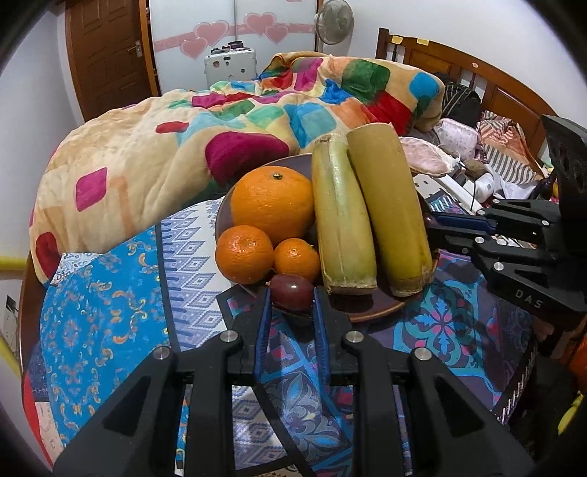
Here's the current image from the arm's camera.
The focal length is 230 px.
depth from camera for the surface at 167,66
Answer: 118.0 cm
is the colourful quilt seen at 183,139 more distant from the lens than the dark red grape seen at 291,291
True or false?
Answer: true
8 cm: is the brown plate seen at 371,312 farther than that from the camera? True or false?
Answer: true
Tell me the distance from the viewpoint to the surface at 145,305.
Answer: 15.1 cm
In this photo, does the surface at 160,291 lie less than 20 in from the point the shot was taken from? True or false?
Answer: true
